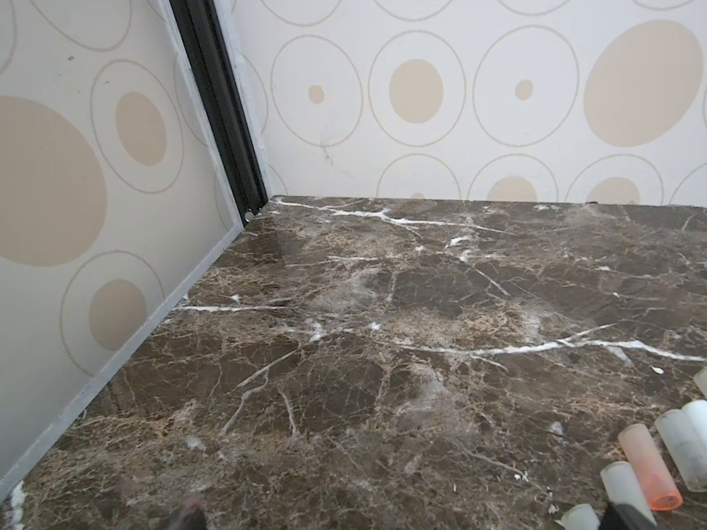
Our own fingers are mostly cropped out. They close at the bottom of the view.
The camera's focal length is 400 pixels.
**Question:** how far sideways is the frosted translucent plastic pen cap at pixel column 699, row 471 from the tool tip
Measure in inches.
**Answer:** Something like 5.5 in right.

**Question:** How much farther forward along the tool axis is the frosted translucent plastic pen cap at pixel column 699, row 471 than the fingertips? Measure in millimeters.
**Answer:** The frosted translucent plastic pen cap at pixel column 699, row 471: 73 mm.

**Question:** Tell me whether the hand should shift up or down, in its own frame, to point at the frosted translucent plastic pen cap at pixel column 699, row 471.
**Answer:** For pointing at the frosted translucent plastic pen cap at pixel column 699, row 471, the required vertical shift in the tool frame is down.

